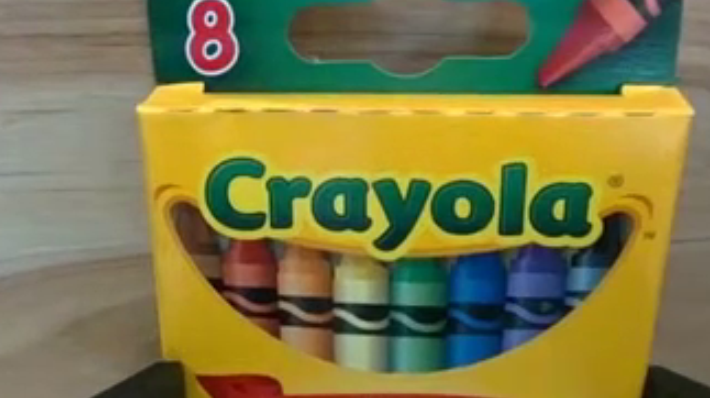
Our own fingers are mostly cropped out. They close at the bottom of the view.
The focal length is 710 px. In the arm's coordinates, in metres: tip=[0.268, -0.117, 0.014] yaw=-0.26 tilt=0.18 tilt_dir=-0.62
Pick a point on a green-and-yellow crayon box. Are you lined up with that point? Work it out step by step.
Green-and-yellow crayon box: at (403, 350)
Where the gripper would land: (407, 391)
Offset right in the picture ≈ -0.002 m
Offset up in the picture ≈ 0.012 m
Picture right, in the arm's axes = (cos(yaw), sin(yaw)) = (cos(-0.26), sin(-0.26)) = (0.966, -0.257)
Picture up, in the arm's axes = (-sin(yaw), cos(yaw)) = (0.257, 0.966)
Move = offset right * picture right + offset up * picture up = -0.002 * (0.966, -0.257) + 0.012 * (0.257, 0.966) = (0.001, 0.012) m
Goal = tip + move = (0.268, -0.117) + (0.001, 0.012) = (0.269, -0.105) m
Length of the move = sqrt(0.001^2 + 0.012^2) = 0.012 m
Lined up (within 0.02 m)? 0.012 < 0.02, so yes
